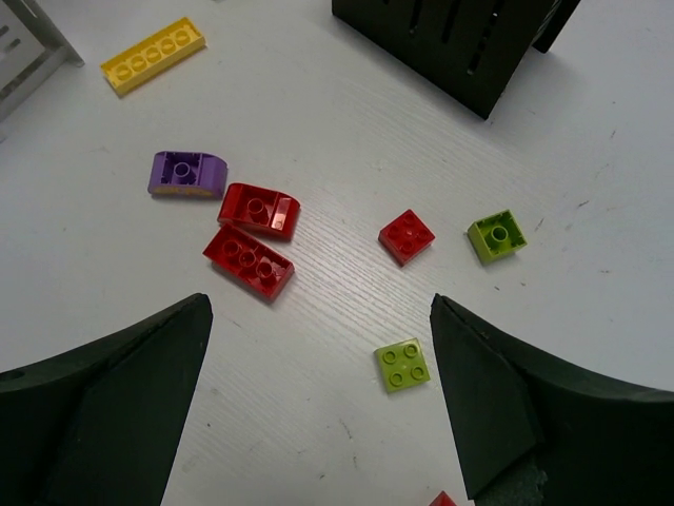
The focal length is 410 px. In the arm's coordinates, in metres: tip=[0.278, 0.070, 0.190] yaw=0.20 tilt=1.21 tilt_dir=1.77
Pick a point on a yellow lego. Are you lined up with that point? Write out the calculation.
Yellow lego: at (179, 41)
Going straight down, the gripper lands at: (327, 353)
Offset right in the image ≈ -0.144 m
Offset up in the image ≈ 0.284 m
Image right, in the arm's axes = (cos(yaw), sin(yaw)) = (cos(0.20), sin(0.20)) = (0.980, 0.199)
Image up, in the arm's axes = (-sin(yaw), cos(yaw)) = (-0.199, 0.980)
Move = offset right × image right + offset up × image up = -0.144 × (0.980, 0.199) + 0.284 × (-0.199, 0.980) = (-0.198, 0.250) m
New position = tip + move = (0.278, 0.070) + (-0.198, 0.250) = (0.080, 0.320) m
Length of the move = √((-0.198)² + 0.250²) = 0.319 m
Lined up (within 0.02 m)? 0.319 ≥ 0.02, so no
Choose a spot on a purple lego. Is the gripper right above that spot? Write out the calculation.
Purple lego: at (193, 174)
Going straight down, the gripper lands at: (327, 353)
Offset right in the image ≈ -0.115 m
Offset up in the image ≈ 0.144 m
Image right, in the arm's axes = (cos(yaw), sin(yaw)) = (cos(0.20), sin(0.20)) = (0.980, 0.199)
Image up, in the arm's axes = (-sin(yaw), cos(yaw)) = (-0.199, 0.980)
Move = offset right × image right + offset up × image up = -0.115 × (0.980, 0.199) + 0.144 × (-0.199, 0.980) = (-0.141, 0.118) m
New position = tip + move = (0.278, 0.070) + (-0.141, 0.118) = (0.137, 0.188) m
Length of the move = √((-0.141)² + 0.118²) = 0.184 m
Lined up (within 0.02 m)? 0.184 ≥ 0.02, so no
